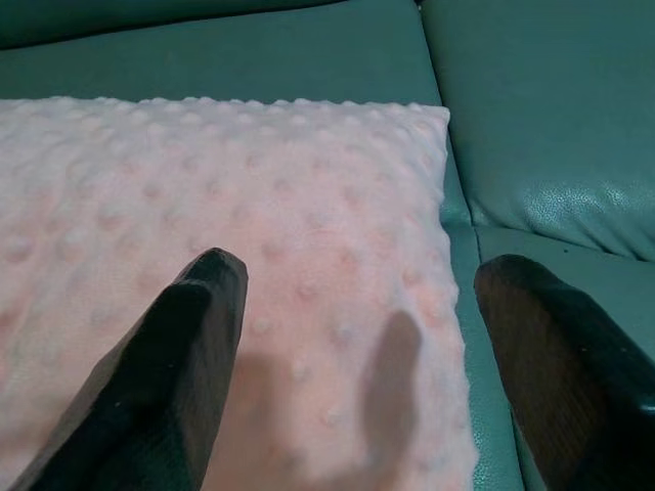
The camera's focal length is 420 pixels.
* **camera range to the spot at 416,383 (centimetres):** 14
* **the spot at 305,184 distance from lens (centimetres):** 17
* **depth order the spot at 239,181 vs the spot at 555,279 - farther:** spot at 239,181
